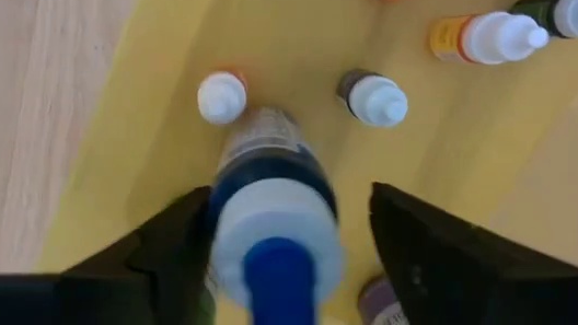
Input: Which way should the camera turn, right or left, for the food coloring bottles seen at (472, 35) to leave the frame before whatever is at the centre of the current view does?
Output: left
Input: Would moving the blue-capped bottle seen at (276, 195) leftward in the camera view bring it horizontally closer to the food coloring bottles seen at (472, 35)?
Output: no
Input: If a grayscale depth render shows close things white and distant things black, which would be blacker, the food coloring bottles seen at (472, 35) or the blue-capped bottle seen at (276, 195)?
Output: the food coloring bottles
